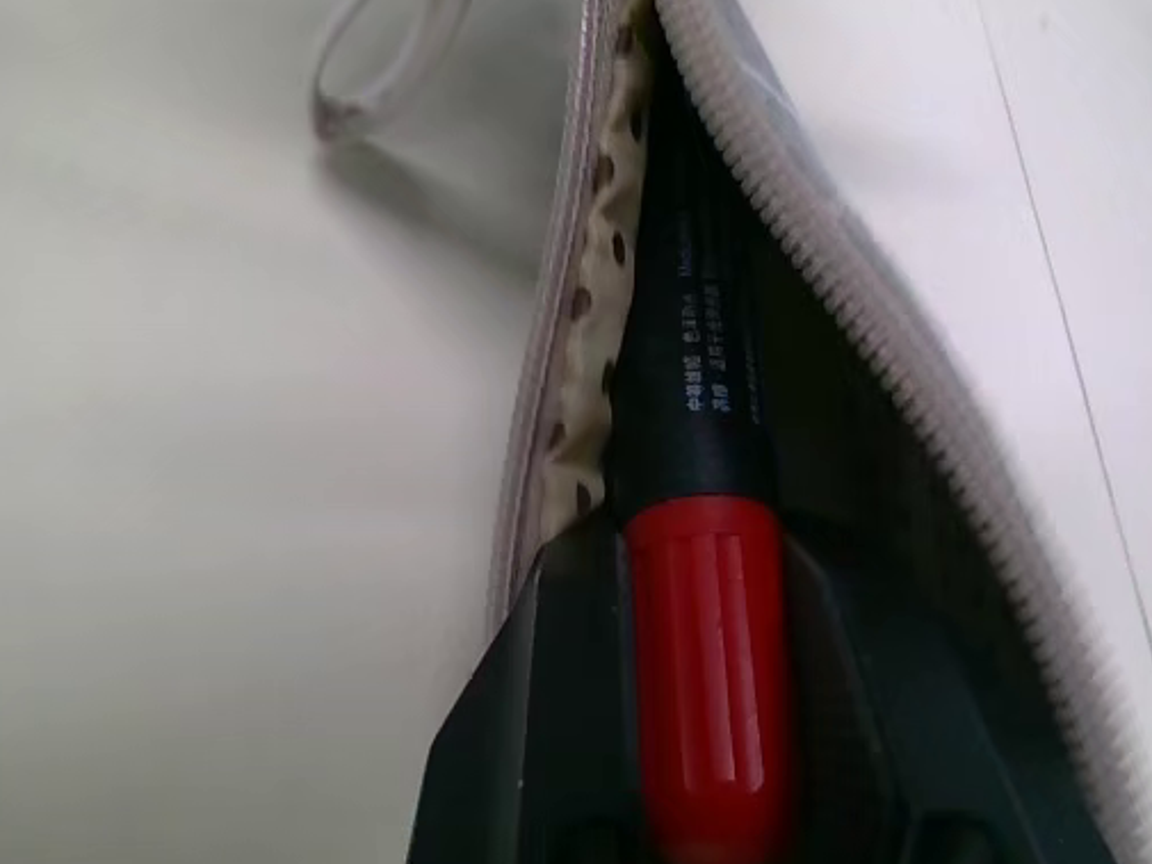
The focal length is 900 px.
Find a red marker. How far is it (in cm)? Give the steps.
Position in the image: (692, 475)
Edge pixels: (610, 479), (771, 465)
Size in pixels = sqrt((771 - 610)^2 + (479 - 465)^2) = 162 px
Physical size ≈ 1.6 cm
Depth = focal length * physical size / size in pixels = 900 * 1.6 / 162 = 8.9 cm
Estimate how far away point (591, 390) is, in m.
0.091
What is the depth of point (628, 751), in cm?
6.1
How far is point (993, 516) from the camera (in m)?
0.078
